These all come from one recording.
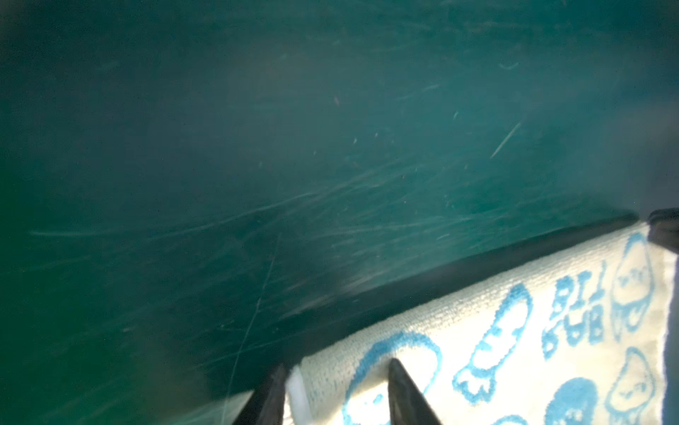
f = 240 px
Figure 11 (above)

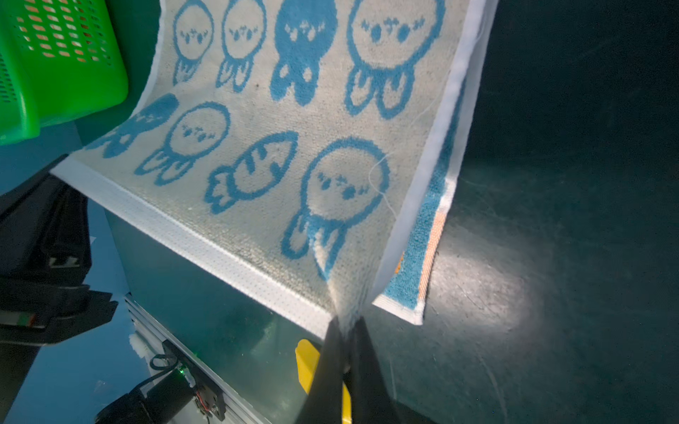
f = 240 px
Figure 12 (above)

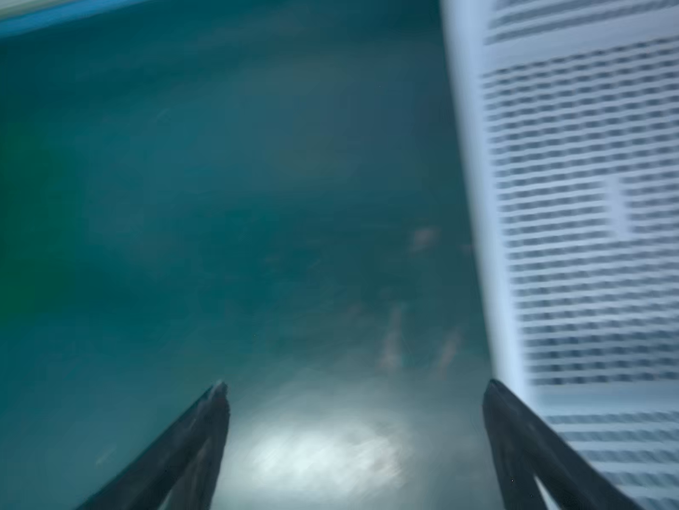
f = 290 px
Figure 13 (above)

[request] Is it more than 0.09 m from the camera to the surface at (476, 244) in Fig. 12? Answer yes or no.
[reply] Yes.
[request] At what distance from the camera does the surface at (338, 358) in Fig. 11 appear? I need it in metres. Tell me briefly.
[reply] 0.094 m.
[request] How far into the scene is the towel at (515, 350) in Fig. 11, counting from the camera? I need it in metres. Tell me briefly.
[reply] Roughly 0.119 m.
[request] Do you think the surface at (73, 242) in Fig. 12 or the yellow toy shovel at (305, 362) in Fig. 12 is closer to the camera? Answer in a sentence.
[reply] The surface at (73, 242) in Fig. 12 is the nearer one.
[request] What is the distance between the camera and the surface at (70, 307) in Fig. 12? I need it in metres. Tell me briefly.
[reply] Looks like 0.142 m.
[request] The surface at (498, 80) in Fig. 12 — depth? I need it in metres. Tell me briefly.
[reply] Depth: 0.109 m.
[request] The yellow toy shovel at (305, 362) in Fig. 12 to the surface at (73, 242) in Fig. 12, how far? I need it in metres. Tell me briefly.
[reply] Best guess: 0.203 m.
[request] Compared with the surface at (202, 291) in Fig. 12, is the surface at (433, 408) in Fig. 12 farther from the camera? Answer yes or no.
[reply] No.
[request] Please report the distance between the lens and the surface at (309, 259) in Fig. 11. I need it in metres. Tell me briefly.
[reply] Roughly 0.098 m.
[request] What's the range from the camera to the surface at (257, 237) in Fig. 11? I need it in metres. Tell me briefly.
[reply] Close to 0.092 m.
